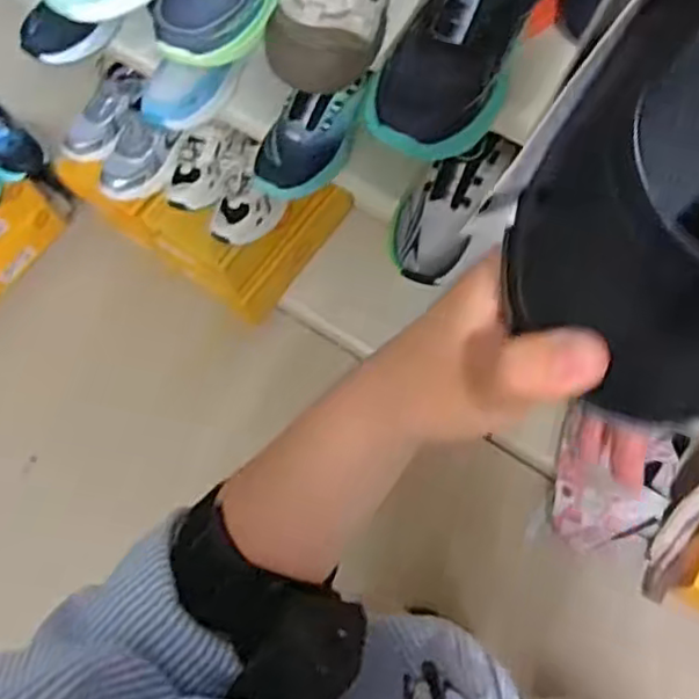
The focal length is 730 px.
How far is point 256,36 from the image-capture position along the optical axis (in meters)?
0.582

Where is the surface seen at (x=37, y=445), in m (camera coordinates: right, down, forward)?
(-0.706, 0.190, 1.811)

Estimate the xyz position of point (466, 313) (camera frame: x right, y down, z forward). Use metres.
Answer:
(0.040, -0.014, 0.243)

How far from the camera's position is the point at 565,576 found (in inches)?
52.31

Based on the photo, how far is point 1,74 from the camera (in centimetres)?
121.7

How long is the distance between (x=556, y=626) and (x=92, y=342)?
1.182m

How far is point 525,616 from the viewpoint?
4.450 ft

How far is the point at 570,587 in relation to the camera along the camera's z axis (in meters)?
1.329

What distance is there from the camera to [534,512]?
4.385 ft

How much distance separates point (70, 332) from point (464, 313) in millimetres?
1687

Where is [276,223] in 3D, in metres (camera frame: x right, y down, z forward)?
(-0.122, -0.234, 1.271)

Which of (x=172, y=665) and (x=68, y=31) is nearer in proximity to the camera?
(x=172, y=665)

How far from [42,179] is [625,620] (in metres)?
1.339

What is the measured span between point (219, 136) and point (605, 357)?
111.4 centimetres

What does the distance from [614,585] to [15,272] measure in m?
1.260

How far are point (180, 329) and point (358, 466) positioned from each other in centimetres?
170.2

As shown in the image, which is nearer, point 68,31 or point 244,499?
point 244,499

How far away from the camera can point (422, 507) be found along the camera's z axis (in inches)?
53.38

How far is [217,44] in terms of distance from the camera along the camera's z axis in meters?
0.565

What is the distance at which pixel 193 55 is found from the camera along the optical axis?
1.829ft
